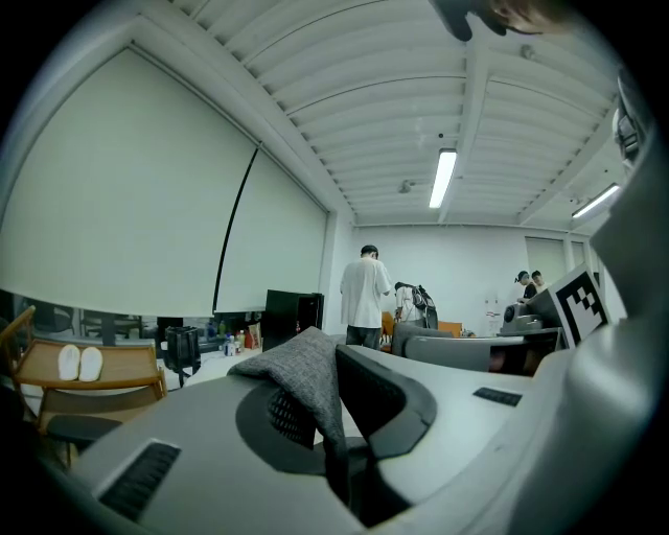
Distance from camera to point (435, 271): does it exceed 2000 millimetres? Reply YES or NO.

YES

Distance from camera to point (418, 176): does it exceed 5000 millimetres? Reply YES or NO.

NO

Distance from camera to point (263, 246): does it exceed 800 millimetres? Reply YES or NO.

YES

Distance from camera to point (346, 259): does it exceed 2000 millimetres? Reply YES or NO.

YES

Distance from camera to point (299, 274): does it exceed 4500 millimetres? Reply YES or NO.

NO

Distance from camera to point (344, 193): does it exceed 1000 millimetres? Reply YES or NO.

YES

